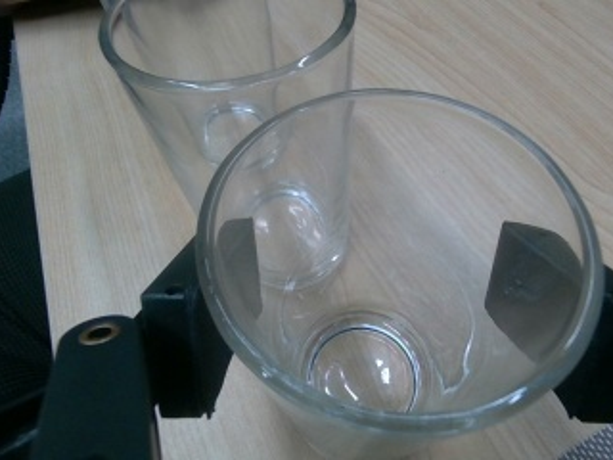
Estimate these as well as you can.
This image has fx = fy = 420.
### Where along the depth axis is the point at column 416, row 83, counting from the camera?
0.249 m from the camera.

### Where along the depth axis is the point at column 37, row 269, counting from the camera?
0.244 m from the camera.

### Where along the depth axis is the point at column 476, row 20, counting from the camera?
0.283 m from the camera.

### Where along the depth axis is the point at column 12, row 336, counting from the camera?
0.230 m from the camera.

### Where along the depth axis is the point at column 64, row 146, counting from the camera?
0.242 m from the camera.

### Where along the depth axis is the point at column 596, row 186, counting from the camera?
0.196 m from the camera.

